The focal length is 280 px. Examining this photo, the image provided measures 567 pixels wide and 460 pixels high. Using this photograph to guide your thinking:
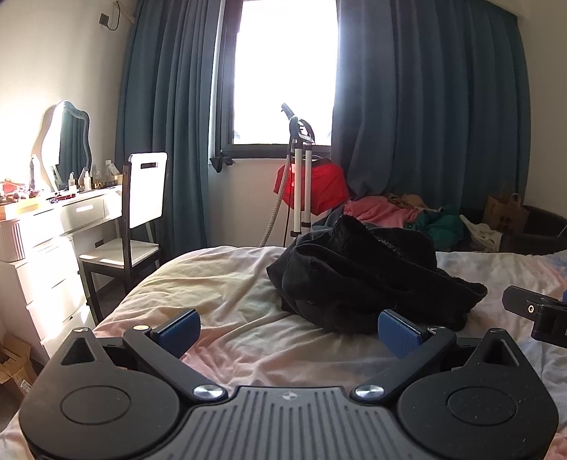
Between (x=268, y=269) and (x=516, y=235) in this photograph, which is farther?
(x=516, y=235)

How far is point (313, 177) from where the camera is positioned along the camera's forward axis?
146.5 centimetres

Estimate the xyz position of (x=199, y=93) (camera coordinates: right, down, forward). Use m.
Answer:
(-0.592, -0.967, 1.740)

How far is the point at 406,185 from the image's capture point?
1.785 metres

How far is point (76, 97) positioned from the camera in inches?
52.61

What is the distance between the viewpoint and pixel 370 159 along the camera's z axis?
1747 millimetres

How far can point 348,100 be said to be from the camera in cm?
165.6

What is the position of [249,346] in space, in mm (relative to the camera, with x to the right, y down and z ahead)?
(-50, 170, 381)

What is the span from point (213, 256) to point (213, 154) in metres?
1.468

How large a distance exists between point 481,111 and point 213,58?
2.038 metres

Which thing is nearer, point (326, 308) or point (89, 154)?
point (326, 308)

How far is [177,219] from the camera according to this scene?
1.909m

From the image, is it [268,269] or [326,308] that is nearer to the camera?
[326,308]

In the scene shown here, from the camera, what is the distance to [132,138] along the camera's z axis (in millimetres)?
1850

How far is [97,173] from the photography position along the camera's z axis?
156.0 cm

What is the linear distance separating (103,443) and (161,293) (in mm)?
499

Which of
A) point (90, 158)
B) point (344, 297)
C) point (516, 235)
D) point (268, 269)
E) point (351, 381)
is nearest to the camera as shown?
point (351, 381)

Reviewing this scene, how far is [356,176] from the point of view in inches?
69.10

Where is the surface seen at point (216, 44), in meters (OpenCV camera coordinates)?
(-0.492, -1.372, 1.680)

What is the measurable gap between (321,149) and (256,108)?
57.5 cm

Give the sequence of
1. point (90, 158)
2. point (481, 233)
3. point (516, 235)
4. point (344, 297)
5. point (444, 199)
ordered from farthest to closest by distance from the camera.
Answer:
point (444, 199) → point (90, 158) → point (481, 233) → point (516, 235) → point (344, 297)

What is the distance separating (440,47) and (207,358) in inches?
89.65

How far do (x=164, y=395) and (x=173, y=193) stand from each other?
198.8cm
